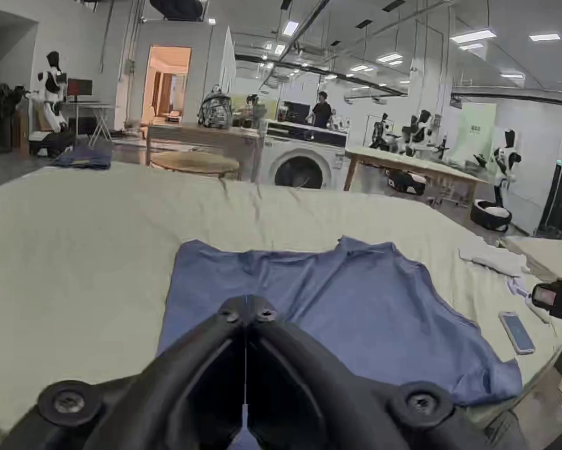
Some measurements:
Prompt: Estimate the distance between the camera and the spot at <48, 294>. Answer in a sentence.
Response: From the lens, the spot at <48, 294> is about 30.7 cm away.

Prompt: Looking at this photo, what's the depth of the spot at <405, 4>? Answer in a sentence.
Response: In this image, the depth of the spot at <405, 4> is roughly 523.3 cm.

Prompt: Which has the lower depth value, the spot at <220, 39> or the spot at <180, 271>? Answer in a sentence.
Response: Between the spot at <220, 39> and the spot at <180, 271>, the one more in the foreground is the spot at <180, 271>.

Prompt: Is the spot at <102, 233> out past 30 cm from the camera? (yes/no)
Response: Yes

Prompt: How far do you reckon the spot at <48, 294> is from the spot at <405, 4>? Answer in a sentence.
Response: The segment joining the spot at <48, 294> and the spot at <405, 4> has a length of 937.5 cm.

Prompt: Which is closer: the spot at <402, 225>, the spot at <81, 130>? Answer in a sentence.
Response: Of the spot at <402, 225> and the spot at <81, 130>, the camera is closer to the spot at <402, 225>.

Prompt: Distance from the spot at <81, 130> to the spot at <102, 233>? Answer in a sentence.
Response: A straight line from the spot at <102, 233> to the spot at <81, 130> would be 536.8 cm long.

